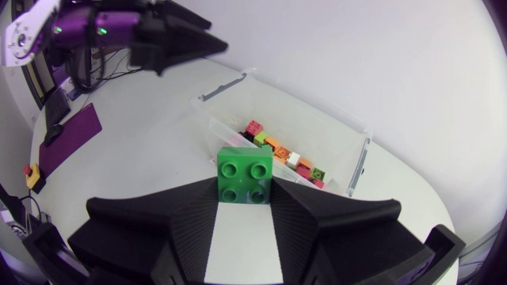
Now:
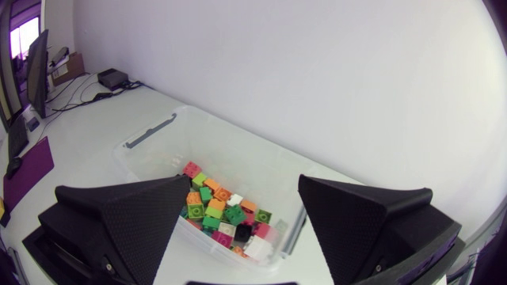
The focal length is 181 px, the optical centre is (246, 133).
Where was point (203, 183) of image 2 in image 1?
[265, 140]
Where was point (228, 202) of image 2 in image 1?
[287, 159]
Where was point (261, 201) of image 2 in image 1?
[316, 161]
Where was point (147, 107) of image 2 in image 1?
[201, 74]
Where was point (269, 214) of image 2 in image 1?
[323, 173]
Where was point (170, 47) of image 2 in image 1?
[225, 18]
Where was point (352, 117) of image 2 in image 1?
[395, 95]
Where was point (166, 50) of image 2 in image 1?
[220, 21]
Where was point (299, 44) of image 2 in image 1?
[351, 23]
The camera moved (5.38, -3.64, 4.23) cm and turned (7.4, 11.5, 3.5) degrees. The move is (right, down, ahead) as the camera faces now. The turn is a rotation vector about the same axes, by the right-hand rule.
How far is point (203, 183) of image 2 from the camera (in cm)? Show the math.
Same point in image 1: (265, 140)
Lens distortion: small
Without the rotation = (265, 140) rotated by (-7.4, -11.5, -3.5) degrees = (230, 164)
Shift in x = 230 - 203 = 27 px
Pixels from centre = 230 - 246 = -16 px
Depth = (focal length * move right - pixels from centre * move ahead) / shift = (181 * 5.38 - (-16) * 4.23) / 27 = (973.78 - (-67.68)) / 27 = 1041.46 / 27 = 38.6 cm
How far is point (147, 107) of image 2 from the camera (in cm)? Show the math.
Same point in image 1: (201, 74)
Lens distortion: too large to triangulate
Depth ≈ 63.7 cm
